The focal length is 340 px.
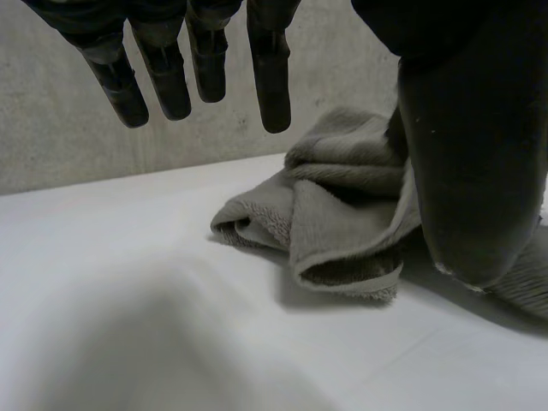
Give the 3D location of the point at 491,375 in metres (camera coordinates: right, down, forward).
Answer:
(0.125, 0.097, 0.192)

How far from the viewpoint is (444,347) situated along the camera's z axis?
212 millimetres

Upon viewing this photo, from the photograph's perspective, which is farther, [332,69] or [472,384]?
[332,69]

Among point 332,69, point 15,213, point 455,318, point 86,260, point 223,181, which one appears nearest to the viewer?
point 455,318

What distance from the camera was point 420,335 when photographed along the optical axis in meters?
0.22

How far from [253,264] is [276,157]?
44.6cm

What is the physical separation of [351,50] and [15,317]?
812mm

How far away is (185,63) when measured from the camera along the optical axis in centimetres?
59.7

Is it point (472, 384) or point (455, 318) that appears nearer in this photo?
point (472, 384)

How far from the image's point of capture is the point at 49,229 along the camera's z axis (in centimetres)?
38.1

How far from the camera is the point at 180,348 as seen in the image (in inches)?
8.29

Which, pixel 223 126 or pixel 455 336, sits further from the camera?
pixel 223 126

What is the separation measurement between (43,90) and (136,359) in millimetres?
472

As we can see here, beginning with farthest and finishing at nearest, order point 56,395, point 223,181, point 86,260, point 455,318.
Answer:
point 223,181
point 86,260
point 455,318
point 56,395

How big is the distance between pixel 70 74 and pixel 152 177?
196 millimetres

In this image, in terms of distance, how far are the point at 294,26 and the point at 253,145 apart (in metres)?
0.26

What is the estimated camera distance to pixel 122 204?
0.46 meters

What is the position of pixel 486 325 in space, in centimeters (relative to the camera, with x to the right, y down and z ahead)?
(14.7, 8.1, 23.1)

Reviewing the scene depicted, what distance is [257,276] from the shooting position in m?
0.29

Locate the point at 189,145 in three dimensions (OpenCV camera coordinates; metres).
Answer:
(-0.163, -0.121, 0.641)

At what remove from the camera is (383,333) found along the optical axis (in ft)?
0.73

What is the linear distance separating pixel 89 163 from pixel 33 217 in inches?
6.38

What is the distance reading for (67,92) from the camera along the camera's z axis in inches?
20.12
